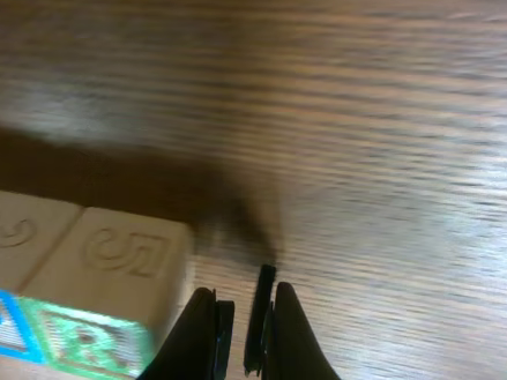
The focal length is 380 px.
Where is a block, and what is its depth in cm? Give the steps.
Position in the image: (102, 291)
Edge pixels: (33, 279), (176, 308)
Size in pixels = √((176 − 33)² + (308 − 279)²) = 146 px
Actual size ≈ 3.2 cm
Distance from the camera = focal length × actual size / size in pixels = 380 × 3.2 / 146 = 8.3 cm
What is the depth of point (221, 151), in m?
0.084
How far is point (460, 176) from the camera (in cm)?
7.5
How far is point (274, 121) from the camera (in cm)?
7.7
